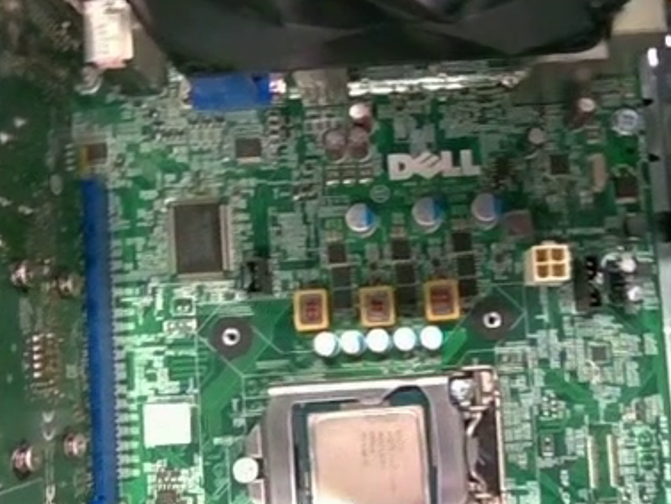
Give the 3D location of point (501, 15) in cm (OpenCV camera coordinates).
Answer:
(3.5, -5.0, 15.1)

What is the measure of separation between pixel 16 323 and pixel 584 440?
0.492 ft

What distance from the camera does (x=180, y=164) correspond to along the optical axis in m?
0.21

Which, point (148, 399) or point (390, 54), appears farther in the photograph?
point (148, 399)

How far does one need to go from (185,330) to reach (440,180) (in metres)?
0.09

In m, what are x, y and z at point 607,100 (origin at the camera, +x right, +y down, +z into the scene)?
(0.080, -0.045, 0.207)

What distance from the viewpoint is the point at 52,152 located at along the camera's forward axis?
18.5cm

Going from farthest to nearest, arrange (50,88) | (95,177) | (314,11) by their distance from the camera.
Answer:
1. (95,177)
2. (50,88)
3. (314,11)

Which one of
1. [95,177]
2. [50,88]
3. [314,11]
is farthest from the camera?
[95,177]

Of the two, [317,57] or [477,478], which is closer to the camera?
[317,57]

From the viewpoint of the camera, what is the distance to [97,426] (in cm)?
19.1

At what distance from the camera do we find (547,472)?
0.19 metres

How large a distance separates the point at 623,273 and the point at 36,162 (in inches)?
6.19

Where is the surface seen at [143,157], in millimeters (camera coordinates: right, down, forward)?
(-56, -27, 214)

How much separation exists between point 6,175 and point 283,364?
8.6 cm

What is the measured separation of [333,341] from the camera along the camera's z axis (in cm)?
19.4

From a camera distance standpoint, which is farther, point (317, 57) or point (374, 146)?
point (374, 146)

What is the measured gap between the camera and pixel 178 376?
20.3 centimetres

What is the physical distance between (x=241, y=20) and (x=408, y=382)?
104 millimetres

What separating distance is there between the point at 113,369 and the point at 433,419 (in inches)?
3.62

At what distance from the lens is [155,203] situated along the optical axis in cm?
21.1

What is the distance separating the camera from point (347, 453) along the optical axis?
191 millimetres

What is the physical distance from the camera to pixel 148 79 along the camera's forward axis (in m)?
0.21
